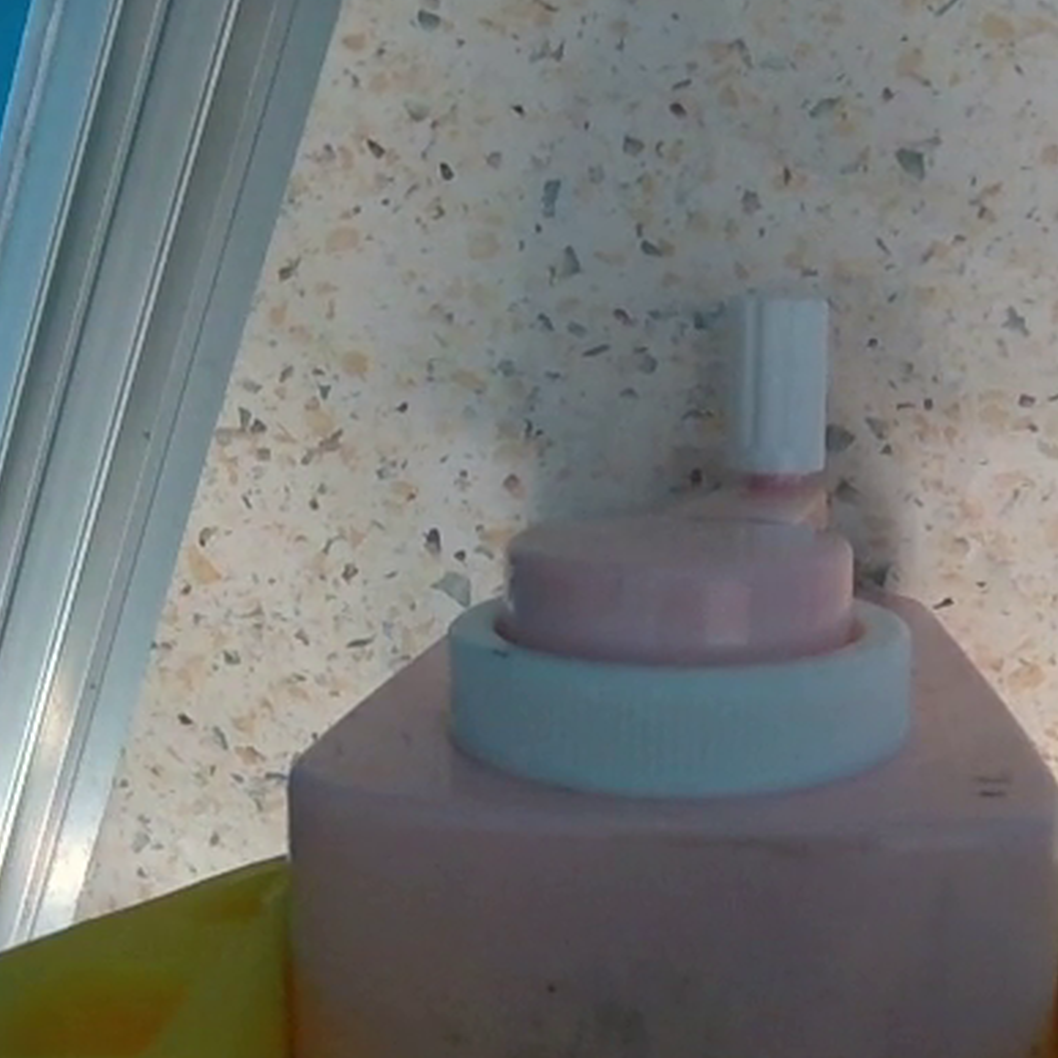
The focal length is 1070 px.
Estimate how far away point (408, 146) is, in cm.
13.8
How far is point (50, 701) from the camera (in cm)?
16.0
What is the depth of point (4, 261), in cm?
15.0
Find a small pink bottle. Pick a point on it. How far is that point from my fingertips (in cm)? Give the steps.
Where the fingertips would meet: pixel (673, 914), depth ≈ 9.3 cm
Small pink bottle: pixel (679, 859), depth ≈ 6.4 cm
Forward = object depth - fingertip depth = 6.4 - 9.3 = -2.9 cm
Right of the fingertips ≈ 0.0 cm
Down from the fingertips ≈ -1.4 cm
Distance = √(forward² + right² + down²) = √((-2.9)² + 0.0² + (-1.4)²) = 3.2 cm
